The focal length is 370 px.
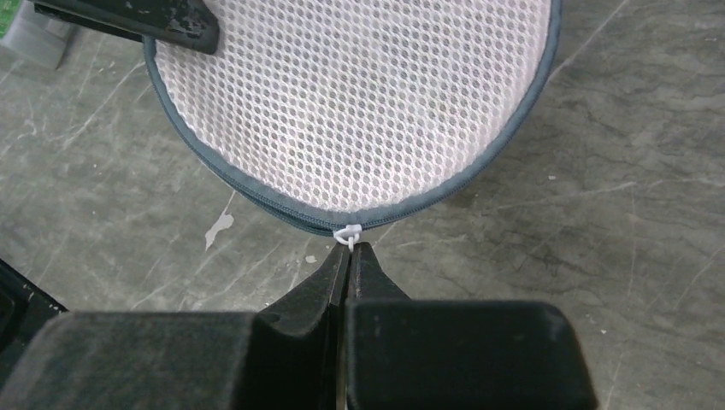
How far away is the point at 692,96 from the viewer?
226mm

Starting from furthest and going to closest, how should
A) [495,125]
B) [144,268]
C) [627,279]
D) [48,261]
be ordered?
[48,261]
[144,268]
[627,279]
[495,125]

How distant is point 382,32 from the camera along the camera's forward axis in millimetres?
139

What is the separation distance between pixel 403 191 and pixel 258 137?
2.36 inches

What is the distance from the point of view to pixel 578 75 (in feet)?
0.805

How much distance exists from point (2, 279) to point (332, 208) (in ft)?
1.261

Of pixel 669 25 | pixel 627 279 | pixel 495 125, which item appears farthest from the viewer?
pixel 669 25

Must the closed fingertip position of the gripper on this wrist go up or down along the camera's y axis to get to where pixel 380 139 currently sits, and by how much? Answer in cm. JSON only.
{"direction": "up", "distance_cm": 4.3}

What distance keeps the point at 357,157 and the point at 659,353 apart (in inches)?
8.12

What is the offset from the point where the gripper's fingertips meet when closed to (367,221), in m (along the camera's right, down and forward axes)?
(0.005, -0.012, -0.014)

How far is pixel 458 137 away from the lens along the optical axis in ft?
0.449

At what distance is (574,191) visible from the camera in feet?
0.762

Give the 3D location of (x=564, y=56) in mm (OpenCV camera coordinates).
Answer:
(133, -100, 250)

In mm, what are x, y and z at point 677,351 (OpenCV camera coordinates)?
(171, 82, 204)

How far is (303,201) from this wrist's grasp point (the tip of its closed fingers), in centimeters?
2.9

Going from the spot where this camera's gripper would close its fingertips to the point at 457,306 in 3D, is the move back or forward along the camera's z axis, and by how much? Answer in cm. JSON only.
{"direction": "back", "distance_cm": 11.6}

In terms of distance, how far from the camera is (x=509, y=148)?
248 millimetres

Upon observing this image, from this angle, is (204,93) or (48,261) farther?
(48,261)

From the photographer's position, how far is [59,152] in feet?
1.156

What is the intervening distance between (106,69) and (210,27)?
297mm

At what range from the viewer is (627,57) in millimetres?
240

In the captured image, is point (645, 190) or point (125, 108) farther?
point (125, 108)

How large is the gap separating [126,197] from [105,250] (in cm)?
4.8

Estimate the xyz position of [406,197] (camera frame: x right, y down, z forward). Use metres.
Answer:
(0.014, -0.002, 0.136)

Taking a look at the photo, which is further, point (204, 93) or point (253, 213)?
point (253, 213)

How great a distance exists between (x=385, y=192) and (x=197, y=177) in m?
0.225

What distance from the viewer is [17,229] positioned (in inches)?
13.67
